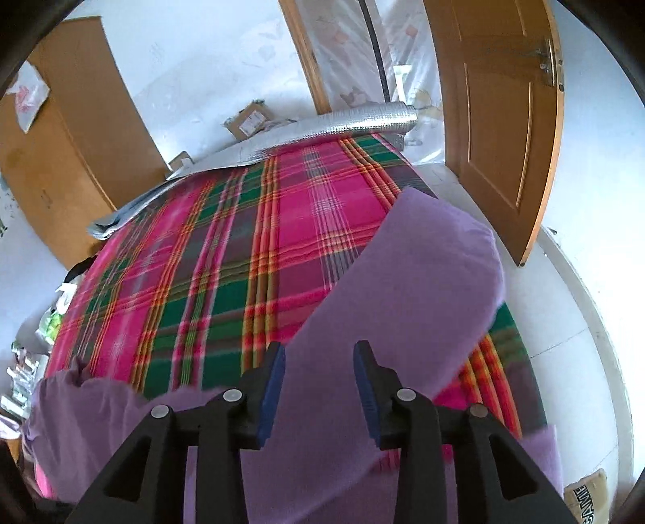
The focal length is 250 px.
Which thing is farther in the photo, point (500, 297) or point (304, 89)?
point (304, 89)

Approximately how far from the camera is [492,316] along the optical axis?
0.129 m

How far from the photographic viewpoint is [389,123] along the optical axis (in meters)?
0.376

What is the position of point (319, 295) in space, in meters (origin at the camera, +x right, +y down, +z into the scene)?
(-0.001, 0.010, 0.189)

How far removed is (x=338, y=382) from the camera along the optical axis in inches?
5.11

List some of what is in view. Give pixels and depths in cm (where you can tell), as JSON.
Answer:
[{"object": "outstretched sleeve", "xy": [419, 273], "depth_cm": 16.6}, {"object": "open wooden door", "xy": [500, 121], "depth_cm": 67.1}, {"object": "silver foil mat", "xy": [323, 129], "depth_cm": 39.8}, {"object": "wooden wardrobe", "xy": [60, 153]}]

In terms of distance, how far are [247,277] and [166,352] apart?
0.356 feet

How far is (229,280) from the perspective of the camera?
0.756 feet

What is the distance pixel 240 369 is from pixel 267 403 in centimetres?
10.0

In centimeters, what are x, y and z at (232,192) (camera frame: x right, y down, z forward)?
(-14.6, -15.1, 37.4)

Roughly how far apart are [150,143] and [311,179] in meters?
1.374

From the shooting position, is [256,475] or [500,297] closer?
[256,475]

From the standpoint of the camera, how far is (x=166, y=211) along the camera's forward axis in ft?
1.420

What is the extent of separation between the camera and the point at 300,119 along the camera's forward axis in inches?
42.53

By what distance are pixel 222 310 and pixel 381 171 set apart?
250mm

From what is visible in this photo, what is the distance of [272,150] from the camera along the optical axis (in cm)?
42.2

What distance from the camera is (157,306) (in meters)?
0.240

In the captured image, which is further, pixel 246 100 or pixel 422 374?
pixel 246 100
